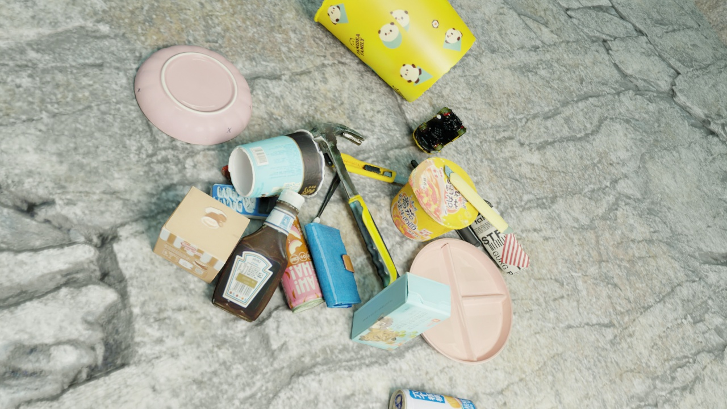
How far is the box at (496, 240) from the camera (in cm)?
103.2
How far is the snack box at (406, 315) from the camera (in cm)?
78.3
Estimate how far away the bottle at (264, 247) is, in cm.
75.7
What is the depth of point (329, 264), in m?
0.80
